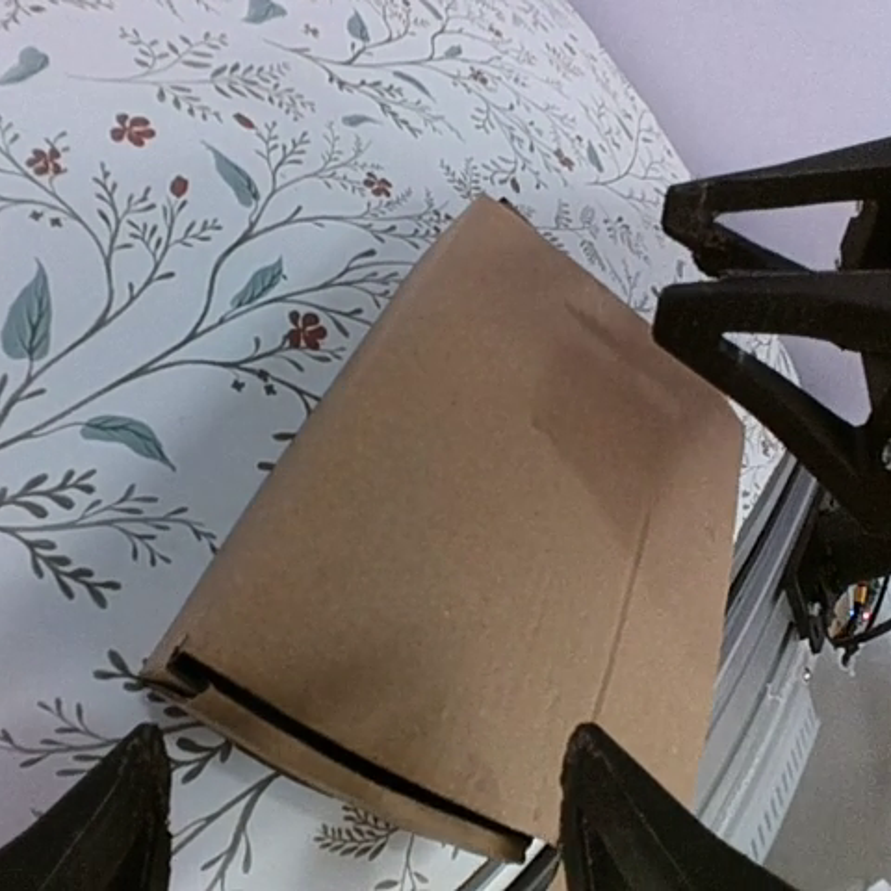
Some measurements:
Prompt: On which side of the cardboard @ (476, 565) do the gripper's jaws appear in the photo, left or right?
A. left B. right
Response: A

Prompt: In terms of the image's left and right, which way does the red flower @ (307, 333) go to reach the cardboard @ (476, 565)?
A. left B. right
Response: B

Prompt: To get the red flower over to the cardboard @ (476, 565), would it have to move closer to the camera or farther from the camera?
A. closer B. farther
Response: A

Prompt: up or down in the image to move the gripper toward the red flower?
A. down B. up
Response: B

